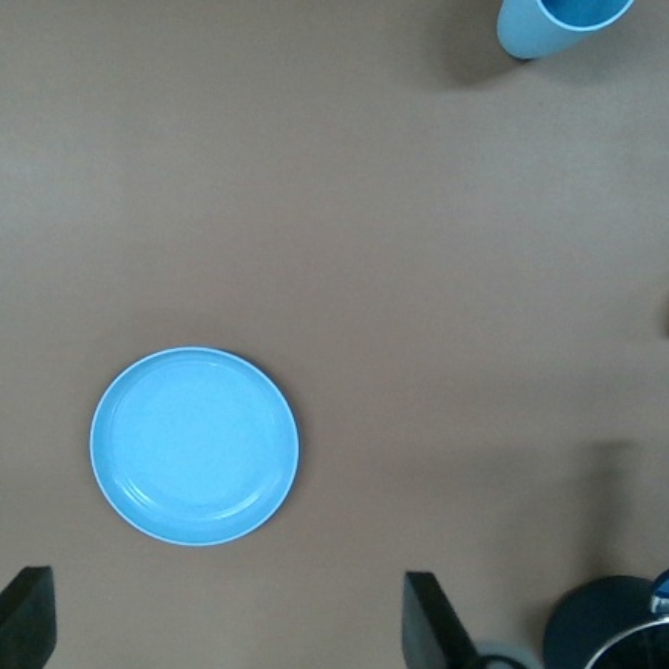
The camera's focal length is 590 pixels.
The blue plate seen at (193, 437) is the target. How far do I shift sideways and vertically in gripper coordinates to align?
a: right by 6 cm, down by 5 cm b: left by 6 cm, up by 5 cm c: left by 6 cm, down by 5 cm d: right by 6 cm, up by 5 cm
c
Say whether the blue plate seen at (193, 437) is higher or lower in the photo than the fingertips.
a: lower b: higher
b
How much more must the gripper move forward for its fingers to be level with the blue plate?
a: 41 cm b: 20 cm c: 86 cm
a
